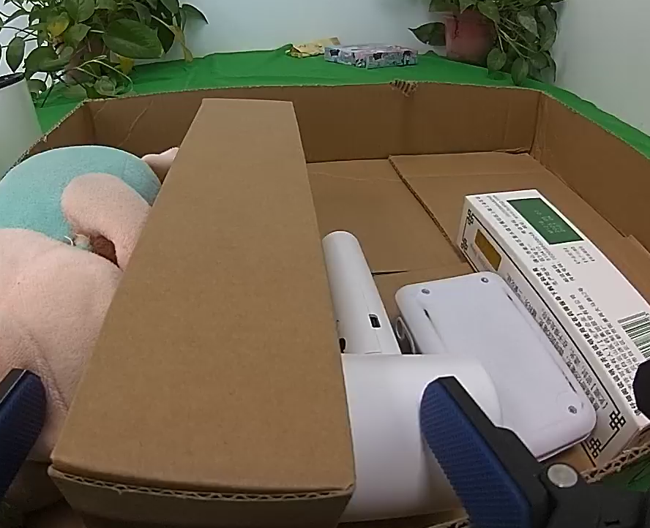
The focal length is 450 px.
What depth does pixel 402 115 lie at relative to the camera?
40.0 cm

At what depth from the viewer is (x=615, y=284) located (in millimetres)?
208

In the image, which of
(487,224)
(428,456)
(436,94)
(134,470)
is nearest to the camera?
(134,470)

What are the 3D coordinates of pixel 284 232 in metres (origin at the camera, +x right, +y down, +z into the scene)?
(-0.014, -0.010, 0.152)

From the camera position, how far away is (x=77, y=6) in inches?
26.61

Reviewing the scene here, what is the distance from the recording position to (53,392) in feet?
0.317

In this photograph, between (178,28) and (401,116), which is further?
(178,28)

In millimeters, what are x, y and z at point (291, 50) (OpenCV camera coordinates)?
(-63, -506, 987)

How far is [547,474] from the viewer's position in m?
0.072

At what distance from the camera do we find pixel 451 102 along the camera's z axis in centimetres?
40.3

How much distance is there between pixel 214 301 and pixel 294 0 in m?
1.126

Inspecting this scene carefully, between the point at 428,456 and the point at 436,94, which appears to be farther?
the point at 436,94

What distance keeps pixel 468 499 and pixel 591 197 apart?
36.9 cm

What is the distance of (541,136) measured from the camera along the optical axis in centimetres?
42.6

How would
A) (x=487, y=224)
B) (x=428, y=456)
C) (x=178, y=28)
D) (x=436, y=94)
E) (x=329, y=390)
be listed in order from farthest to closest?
(x=178, y=28), (x=436, y=94), (x=487, y=224), (x=428, y=456), (x=329, y=390)

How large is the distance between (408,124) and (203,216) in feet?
0.997

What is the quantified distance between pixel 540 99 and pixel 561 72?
67.4 cm

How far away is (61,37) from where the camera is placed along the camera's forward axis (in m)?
0.683

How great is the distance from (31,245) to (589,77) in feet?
3.516

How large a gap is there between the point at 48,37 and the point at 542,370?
3.076ft

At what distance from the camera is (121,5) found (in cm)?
72.4

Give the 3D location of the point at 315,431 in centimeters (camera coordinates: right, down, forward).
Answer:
(-0.1, 3.5, 9.0)

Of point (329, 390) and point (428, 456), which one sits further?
point (428, 456)
